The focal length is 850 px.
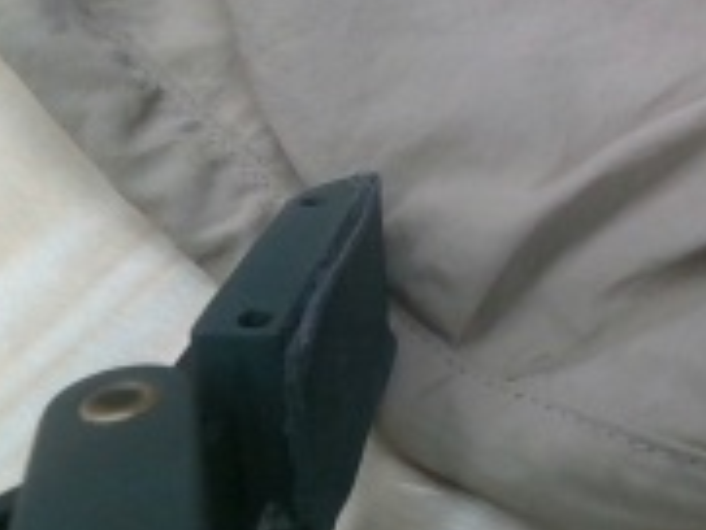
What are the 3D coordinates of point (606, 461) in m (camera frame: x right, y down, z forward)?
(0.026, 0.021, 0.087)

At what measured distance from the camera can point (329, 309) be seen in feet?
0.256

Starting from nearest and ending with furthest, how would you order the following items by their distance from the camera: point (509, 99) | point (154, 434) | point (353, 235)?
point (154, 434) → point (353, 235) → point (509, 99)

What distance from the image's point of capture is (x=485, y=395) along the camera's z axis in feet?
0.310

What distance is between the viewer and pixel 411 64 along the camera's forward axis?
113 millimetres

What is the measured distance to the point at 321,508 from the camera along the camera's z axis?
76 millimetres

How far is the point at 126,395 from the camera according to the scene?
2.81 inches

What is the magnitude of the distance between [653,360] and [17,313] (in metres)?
0.085

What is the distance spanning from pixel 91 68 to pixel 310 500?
6.6 centimetres

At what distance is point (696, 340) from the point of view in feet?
0.301

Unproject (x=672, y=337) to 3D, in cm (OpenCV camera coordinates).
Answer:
(3.6, 0.8, 9.3)

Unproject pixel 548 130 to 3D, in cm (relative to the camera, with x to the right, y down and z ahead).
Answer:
(2.5, -1.7, 10.5)

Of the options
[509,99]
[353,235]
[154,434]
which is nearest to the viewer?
[154,434]

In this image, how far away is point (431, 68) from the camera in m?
0.113

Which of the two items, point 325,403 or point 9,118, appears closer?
point 325,403

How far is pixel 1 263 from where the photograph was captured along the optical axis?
129 mm

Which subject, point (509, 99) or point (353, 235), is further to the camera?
point (509, 99)

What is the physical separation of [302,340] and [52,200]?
5.8 centimetres

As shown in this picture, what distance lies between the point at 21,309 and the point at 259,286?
60 millimetres

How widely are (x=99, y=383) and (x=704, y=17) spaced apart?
92mm

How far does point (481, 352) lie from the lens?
97 mm

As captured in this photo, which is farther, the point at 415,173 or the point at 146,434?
the point at 415,173

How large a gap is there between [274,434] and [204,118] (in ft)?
0.173
